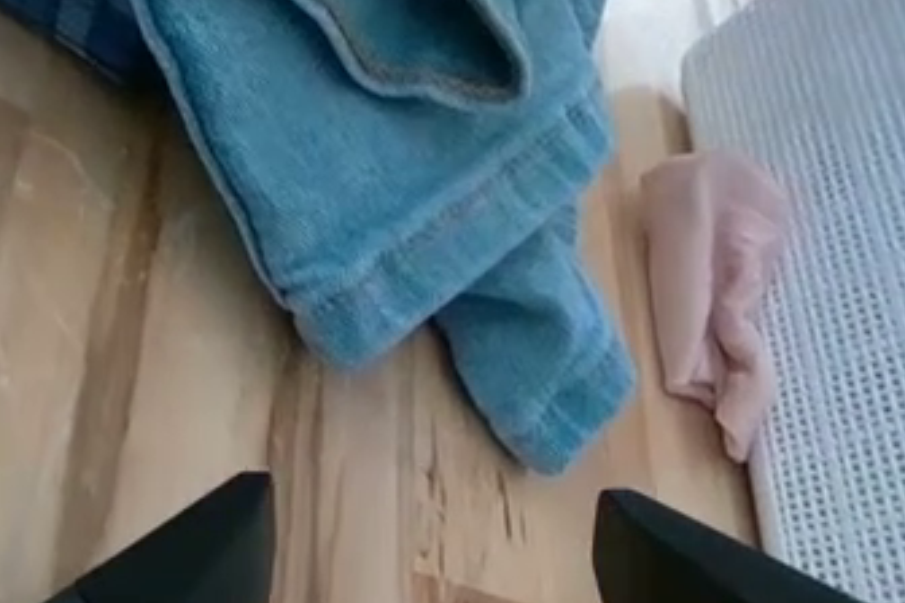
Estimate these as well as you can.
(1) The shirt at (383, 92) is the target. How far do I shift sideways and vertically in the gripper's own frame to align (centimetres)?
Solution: left: 0.5 cm and up: 5.2 cm
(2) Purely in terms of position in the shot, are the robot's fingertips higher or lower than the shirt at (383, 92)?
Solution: lower
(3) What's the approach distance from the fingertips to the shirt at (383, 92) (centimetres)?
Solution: 6.1 cm
